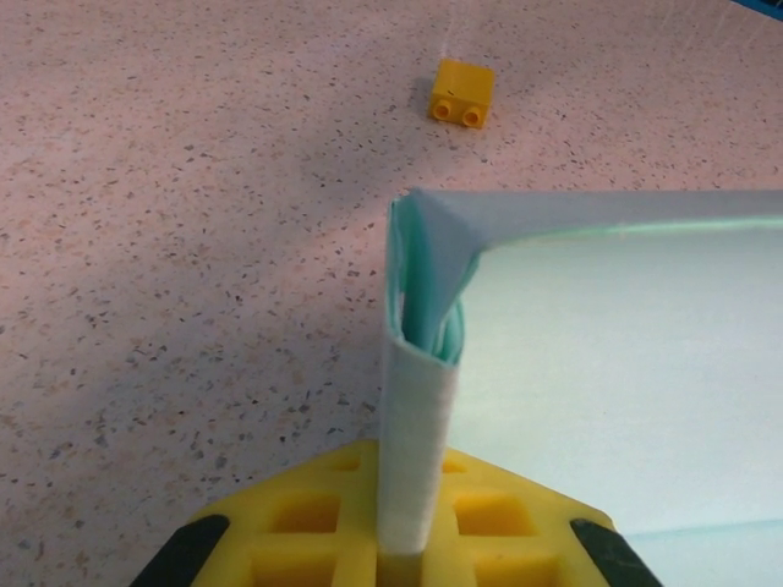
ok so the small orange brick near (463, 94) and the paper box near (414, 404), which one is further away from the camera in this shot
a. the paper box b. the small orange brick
b

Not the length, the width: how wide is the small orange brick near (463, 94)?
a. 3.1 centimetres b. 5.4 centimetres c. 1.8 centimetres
a

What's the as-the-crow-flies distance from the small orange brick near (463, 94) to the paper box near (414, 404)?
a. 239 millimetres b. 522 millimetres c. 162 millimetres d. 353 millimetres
a

